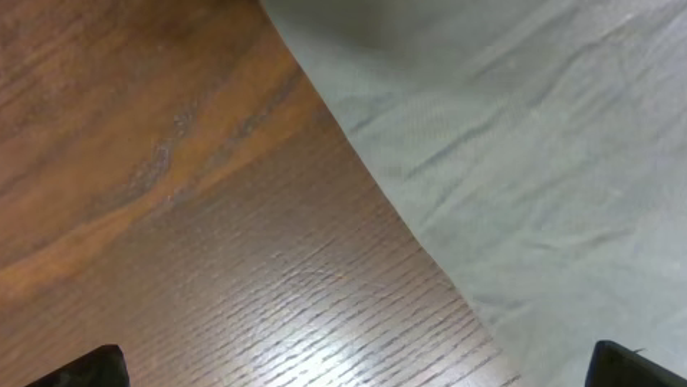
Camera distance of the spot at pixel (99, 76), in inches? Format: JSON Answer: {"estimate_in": 8}
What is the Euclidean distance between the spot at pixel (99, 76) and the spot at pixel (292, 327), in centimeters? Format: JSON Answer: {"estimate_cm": 14}
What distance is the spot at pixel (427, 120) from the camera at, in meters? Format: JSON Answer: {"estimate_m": 0.20}
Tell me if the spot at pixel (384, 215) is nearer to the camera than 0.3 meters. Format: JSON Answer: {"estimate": true}
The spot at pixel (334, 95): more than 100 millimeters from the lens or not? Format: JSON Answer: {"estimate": true}
